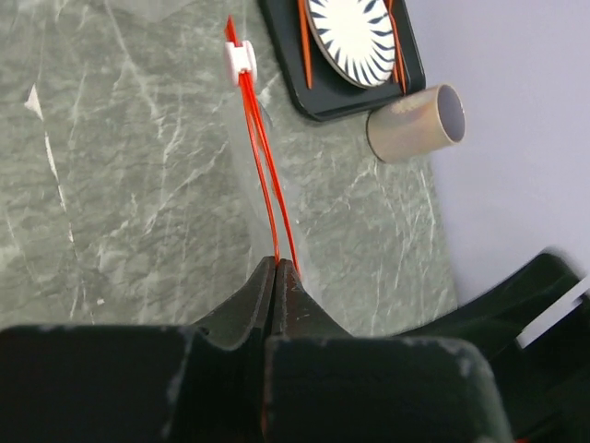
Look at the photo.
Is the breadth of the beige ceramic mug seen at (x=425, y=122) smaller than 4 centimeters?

no

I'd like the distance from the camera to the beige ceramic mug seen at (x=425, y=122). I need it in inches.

I'd estimate 18.8 inches.

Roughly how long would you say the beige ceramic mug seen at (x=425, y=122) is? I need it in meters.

Around 0.139 meters long.

